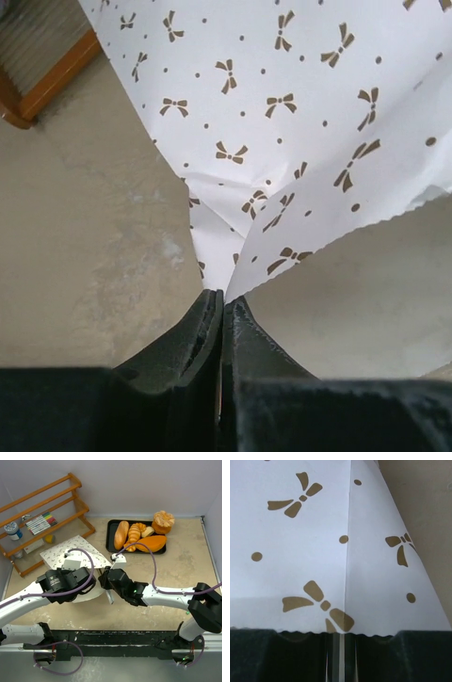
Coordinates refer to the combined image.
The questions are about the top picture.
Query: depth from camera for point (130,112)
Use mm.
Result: 403 mm
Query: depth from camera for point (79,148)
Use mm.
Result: 420 mm
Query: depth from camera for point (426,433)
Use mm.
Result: 29 mm
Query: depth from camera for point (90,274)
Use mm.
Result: 414 mm
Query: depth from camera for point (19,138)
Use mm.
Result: 444 mm
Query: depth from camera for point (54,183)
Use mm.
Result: 428 mm
